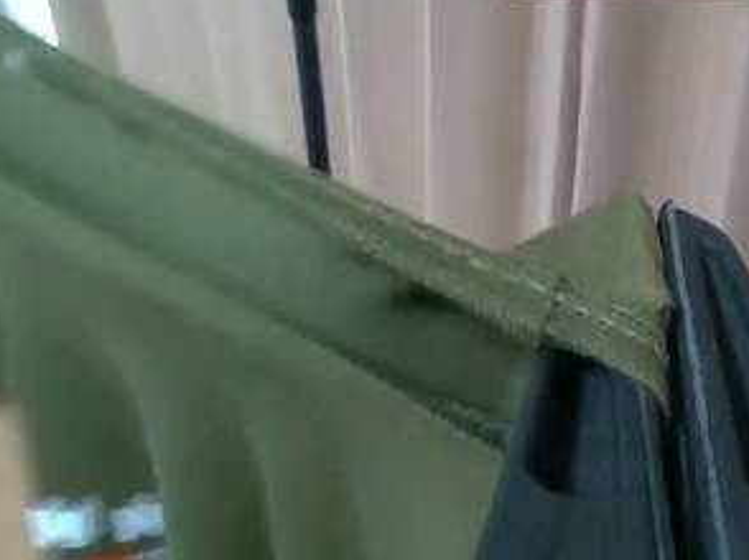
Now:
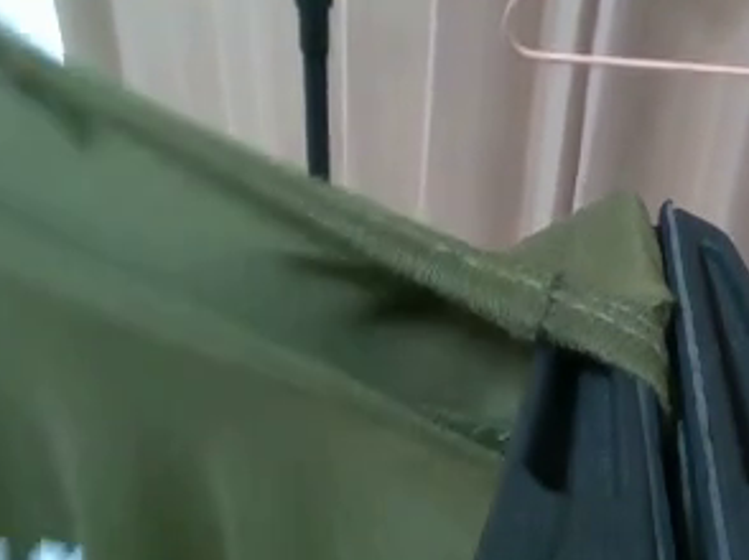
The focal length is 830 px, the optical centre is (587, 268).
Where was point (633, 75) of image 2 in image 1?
[627, 16]
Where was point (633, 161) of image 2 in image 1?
[633, 106]
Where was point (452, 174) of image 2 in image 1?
[453, 132]
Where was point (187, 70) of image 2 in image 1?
[181, 44]
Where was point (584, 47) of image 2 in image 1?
out of view
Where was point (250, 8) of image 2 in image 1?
out of view
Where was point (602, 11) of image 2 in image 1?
out of view
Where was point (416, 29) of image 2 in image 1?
out of view
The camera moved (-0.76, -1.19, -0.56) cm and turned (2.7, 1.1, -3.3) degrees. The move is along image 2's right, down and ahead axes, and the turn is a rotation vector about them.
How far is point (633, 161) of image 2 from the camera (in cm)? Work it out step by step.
Same point in image 1: (633, 106)
Lens distortion: small
Without the rotation = (633, 106) rotated by (-2.7, -1.1, 3.3) degrees = (625, 149)
Disparity in y = 149 - 161 = -12 px
Pixels from centre = 149 - 268 = -119 px
Depth = (focal length * move down - pixels from centre * move ahead) / disparity = (830 * (-1.19) - (-119) * (-0.56)) / (-12) = (-987.7 - 66.64) / (-12) = -1054.34 / (-12) = 87.9 cm
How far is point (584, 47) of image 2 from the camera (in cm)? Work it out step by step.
Same point in image 1: out of view, so can't triangulate
Depth by eye ≈ 81.2 cm
